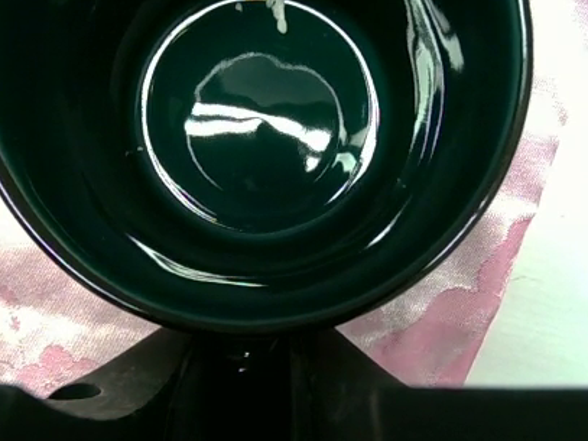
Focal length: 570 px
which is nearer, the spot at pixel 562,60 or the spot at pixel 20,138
That would be the spot at pixel 20,138.
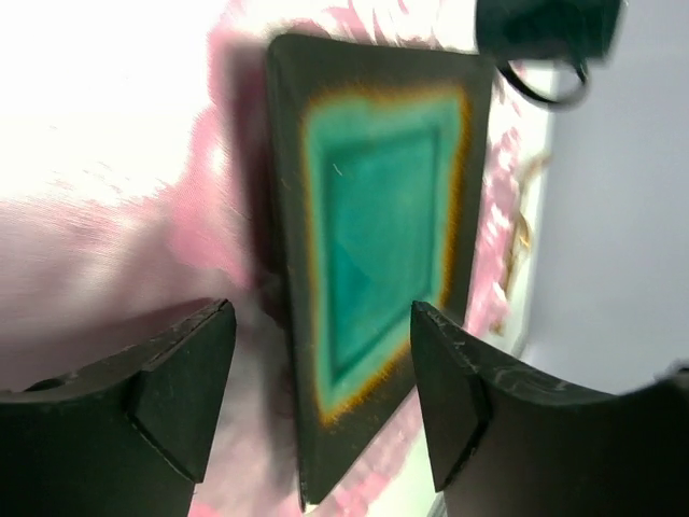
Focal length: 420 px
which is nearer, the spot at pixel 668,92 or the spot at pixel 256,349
That would be the spot at pixel 256,349.
